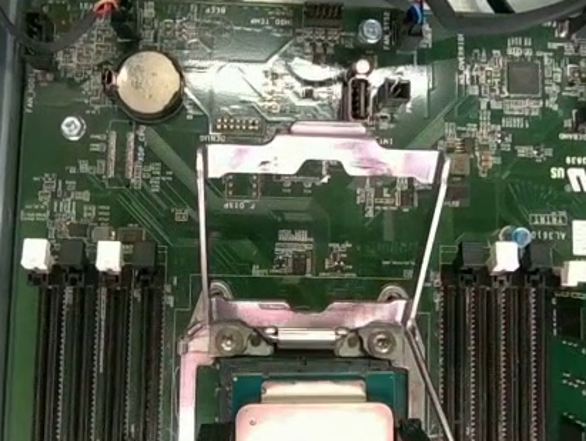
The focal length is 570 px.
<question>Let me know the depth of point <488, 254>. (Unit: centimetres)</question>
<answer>In this image, the depth of point <488, 254> is roughly 16.9 cm.</answer>
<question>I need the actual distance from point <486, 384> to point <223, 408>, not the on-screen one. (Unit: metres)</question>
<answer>Point <486, 384> and point <223, 408> are 0.082 m apart.</answer>
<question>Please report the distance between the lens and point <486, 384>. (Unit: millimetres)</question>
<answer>Point <486, 384> has a depth from the camera of 177 mm.</answer>
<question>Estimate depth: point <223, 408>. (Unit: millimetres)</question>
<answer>Point <223, 408> appears at a camera distance of 155 mm.</answer>
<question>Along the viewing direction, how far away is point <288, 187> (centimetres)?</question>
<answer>The range from the camera to point <288, 187> is 18.0 cm.</answer>
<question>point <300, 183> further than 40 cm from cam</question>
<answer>no</answer>
